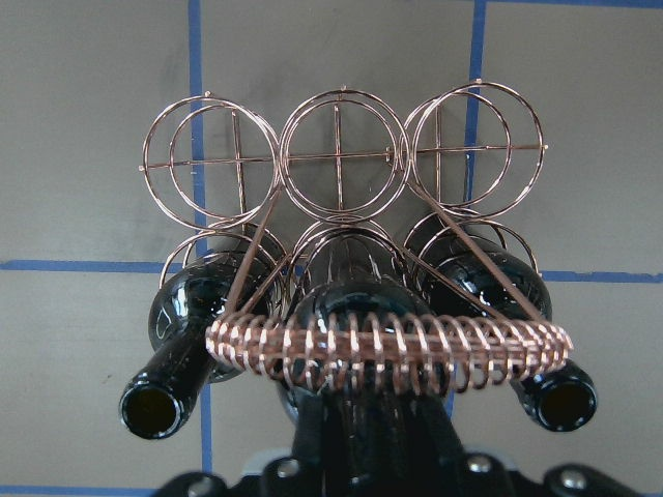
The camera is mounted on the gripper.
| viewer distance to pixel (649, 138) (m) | 0.42 |
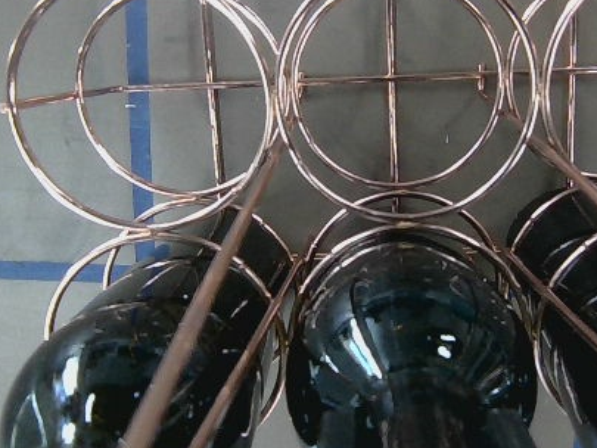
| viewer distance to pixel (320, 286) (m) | 0.21 |
